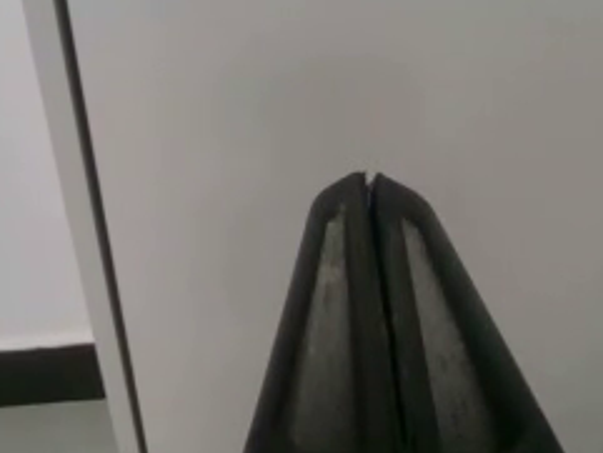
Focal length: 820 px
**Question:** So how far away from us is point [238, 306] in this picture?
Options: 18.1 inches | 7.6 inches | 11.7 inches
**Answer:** 11.7 inches

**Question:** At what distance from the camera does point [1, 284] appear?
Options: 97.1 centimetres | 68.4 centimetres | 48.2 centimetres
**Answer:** 68.4 centimetres

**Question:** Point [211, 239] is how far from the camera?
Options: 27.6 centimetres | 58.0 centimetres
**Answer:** 27.6 centimetres

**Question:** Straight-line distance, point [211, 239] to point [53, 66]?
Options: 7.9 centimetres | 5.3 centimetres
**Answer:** 7.9 centimetres

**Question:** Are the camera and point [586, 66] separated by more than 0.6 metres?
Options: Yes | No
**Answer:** No

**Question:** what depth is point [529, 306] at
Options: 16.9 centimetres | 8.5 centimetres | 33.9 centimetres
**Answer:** 33.9 centimetres

